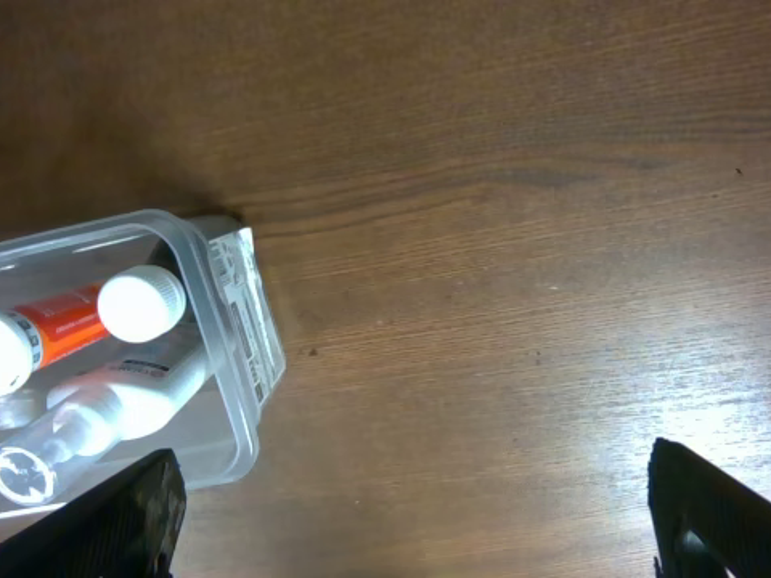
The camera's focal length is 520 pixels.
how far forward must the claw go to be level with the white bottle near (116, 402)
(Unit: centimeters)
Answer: 12.0 cm
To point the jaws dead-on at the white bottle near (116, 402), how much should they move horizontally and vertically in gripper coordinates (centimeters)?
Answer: Left 12.8 cm, down 7.5 cm
